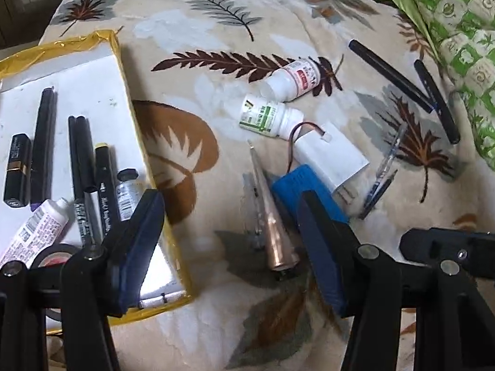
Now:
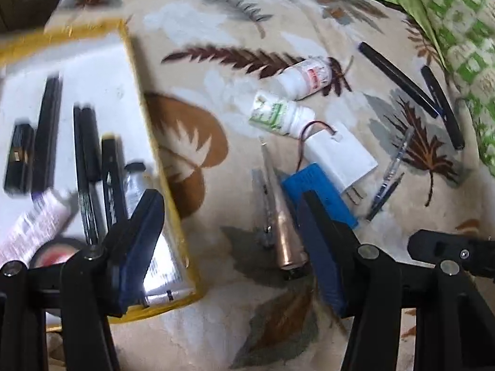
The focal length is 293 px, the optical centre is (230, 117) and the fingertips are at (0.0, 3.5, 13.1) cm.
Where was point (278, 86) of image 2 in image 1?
[267, 88]
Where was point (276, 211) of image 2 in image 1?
[265, 213]
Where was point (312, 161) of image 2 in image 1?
[303, 162]
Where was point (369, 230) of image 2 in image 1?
[362, 229]
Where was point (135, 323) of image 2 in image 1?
[131, 325]
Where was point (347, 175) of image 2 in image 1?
[337, 175]
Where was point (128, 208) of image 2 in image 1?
[121, 213]
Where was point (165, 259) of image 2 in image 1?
[160, 261]
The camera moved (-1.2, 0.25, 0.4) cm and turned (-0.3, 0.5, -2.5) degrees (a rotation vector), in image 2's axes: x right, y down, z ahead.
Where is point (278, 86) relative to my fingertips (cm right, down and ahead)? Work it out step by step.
In image 1: (267, 88)
Lens distortion: too large to triangulate
Depth ≈ 28.1 cm
Right of the camera ≈ 4.7 cm
Down from the camera ≈ -3.1 cm
Offset = (right, down, depth) − fingertips = (4.7, -3.1, 28.1) − (0.0, 3.5, 13.1) = (4.7, -6.6, 15.0) cm
Between the fingers? no
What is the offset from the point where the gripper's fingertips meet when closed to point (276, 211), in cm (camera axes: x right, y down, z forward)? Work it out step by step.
In image 1: (265, 213)
Lens distortion: small
Corrected for the turn = (265, 213) rotated by (0.3, -0.5, 2.5) degrees = (258, 213)
Parallax in x = 258 − 276 = -18 px
Pixels from centre = 258 − 230 = 28 px
Depth = (focal length × move right − pixels from centre × move ahead) / parallax = (293 × (-1.2) − 28 × 0.4) / (-18) = (-351.6 − 11.2) / (-18) = -362.8 / (-18) = 20.2 cm
Right of the camera ≈ 3.3 cm
Down from the camera ≈ 6.8 cm
Offset = (right, down, depth) − fingertips = (3.3, 6.8, 20.2) − (0.0, 3.5, 13.1) = (3.3, 3.3, 7.1) cm
Between the fingers? no
